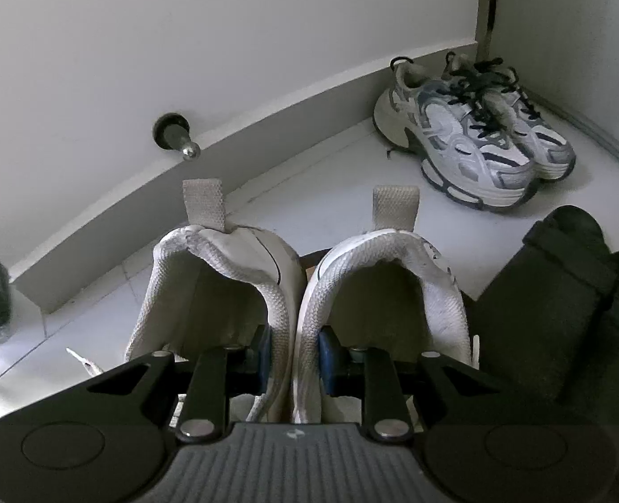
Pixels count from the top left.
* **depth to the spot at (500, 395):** 2.4 in
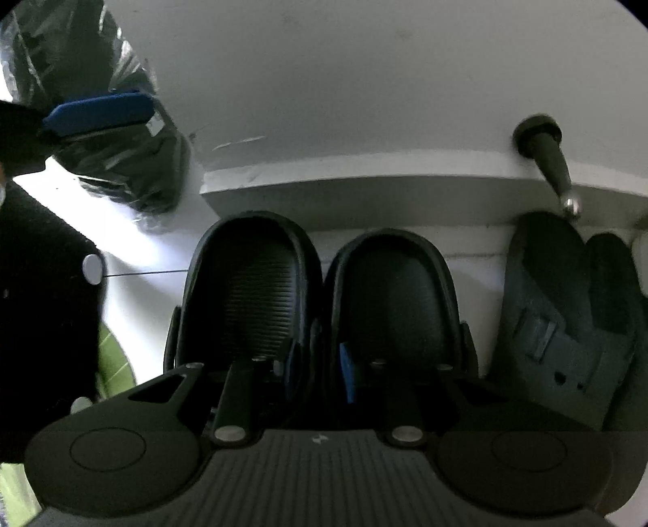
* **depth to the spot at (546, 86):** 4.9 in
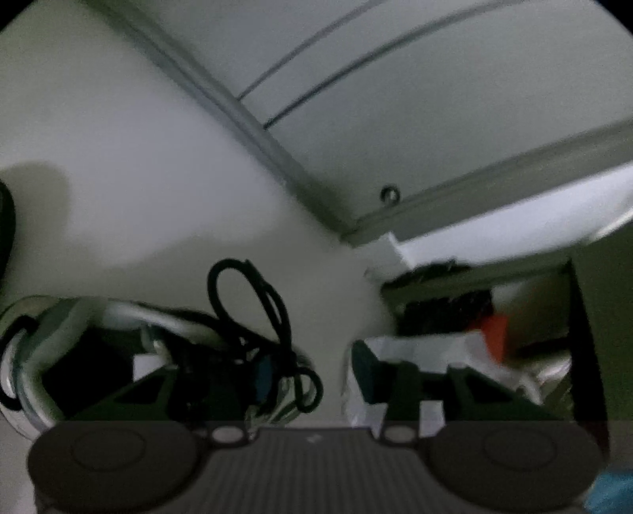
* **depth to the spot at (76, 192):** 7.0 in
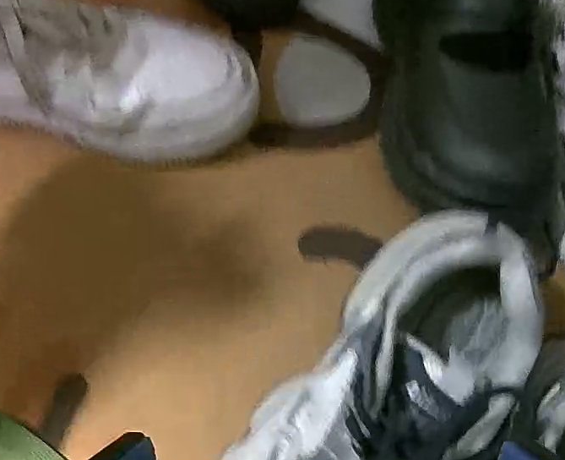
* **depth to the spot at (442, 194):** 14.6 in
